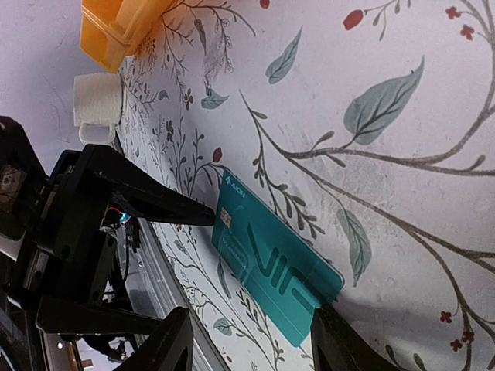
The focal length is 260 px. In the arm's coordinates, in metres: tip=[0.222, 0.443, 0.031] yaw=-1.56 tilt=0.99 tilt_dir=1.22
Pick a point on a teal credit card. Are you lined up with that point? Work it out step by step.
Teal credit card: at (288, 278)
Spot straight below the gripper: (295, 298)
Error right in the picture ≈ -0.005 m
Error up in the picture ≈ 0.008 m
Picture right, in the arm's axes = (cos(yaw), sin(yaw)) = (cos(-1.56), sin(-1.56)) = (0.011, -1.000)
Picture up, in the arm's axes = (-sin(yaw), cos(yaw)) = (1.000, 0.011)
Move = error right · picture right + error up · picture up = -0.005 · (0.011, -1.000) + 0.008 · (1.000, 0.011) = (0.008, 0.005) m
Goal = tip + move = (0.222, 0.443) + (0.008, 0.005) = (0.230, 0.448) m
Length of the move = √(0.008² + 0.005²) = 0.009 m
Lined up (within 0.02 m)? 0.009 < 0.02, so yes
